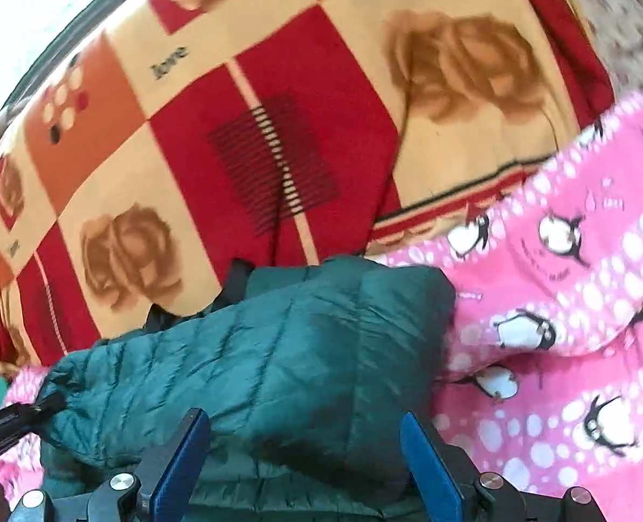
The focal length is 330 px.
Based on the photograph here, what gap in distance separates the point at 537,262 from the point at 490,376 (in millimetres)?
112

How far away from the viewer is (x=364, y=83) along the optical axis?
32.3cm

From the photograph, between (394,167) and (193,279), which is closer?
(394,167)

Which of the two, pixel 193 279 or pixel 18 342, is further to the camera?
pixel 18 342

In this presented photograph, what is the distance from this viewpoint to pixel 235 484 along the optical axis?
188 mm

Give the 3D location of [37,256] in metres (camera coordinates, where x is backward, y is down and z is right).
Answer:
(-0.482, -0.043, -0.552)

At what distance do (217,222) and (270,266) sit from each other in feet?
0.277

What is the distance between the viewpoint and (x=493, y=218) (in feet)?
0.941

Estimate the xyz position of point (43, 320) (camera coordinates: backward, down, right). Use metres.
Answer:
(-0.495, 0.089, -0.561)

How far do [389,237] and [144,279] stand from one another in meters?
0.325

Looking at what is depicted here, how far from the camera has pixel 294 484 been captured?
17.7 cm

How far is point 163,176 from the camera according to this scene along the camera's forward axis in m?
0.384

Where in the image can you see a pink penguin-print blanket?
(593, 324)

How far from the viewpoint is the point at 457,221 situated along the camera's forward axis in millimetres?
324

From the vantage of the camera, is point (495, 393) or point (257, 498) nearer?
point (257, 498)

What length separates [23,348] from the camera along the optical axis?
1.709ft

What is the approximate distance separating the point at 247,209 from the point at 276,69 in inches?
6.73

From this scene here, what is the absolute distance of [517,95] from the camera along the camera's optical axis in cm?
29.2
